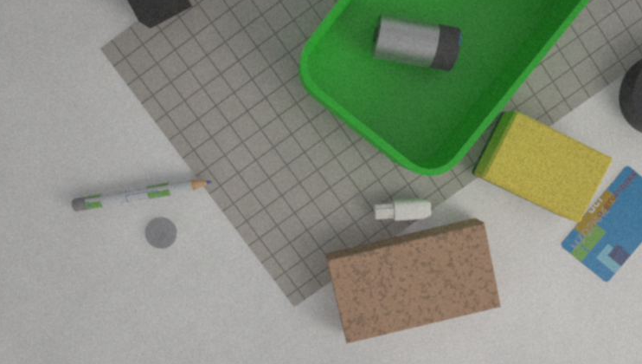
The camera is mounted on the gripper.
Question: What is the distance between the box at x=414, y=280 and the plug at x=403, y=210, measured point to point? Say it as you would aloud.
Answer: six centimetres

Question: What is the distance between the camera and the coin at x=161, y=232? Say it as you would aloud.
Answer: forty-five centimetres

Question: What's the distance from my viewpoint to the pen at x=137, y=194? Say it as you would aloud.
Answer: forty-four centimetres

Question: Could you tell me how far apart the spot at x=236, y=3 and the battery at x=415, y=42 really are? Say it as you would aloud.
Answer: fourteen centimetres

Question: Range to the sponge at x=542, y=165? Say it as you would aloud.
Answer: forty-four centimetres

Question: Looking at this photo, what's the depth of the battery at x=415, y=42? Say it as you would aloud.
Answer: forty-two centimetres

